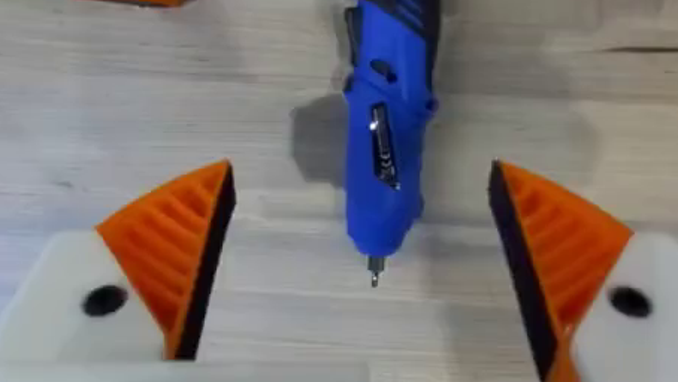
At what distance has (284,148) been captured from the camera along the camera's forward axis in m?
0.36

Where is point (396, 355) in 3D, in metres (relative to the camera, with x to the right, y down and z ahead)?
(0.041, 0.118, 0.397)

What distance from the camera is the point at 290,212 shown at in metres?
0.37

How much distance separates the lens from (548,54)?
1.082 ft

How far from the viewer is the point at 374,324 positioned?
15.42 inches

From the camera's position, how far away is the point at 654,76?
0.33 metres

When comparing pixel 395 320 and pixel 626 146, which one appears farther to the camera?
pixel 395 320

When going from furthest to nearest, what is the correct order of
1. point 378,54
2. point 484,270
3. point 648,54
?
point 484,270, point 648,54, point 378,54

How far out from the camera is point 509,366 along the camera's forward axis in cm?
39.3

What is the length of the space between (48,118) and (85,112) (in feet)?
0.09

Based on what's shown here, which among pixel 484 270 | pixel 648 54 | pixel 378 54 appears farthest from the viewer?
pixel 484 270

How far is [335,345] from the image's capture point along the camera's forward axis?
0.40 m

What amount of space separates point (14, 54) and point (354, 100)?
8.86 inches

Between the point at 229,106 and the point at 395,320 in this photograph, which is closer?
the point at 229,106

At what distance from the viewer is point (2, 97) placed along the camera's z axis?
1.192ft

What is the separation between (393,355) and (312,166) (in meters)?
0.15

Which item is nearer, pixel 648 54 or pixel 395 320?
pixel 648 54

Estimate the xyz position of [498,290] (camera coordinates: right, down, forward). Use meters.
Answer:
(0.110, 0.068, 0.377)

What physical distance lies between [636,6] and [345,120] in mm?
191

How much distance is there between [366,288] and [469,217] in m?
0.09

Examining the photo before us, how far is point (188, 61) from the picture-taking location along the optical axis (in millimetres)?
348

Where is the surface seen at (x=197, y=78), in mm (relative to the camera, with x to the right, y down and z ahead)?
(-90, -73, 350)

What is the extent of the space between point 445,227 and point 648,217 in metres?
0.13
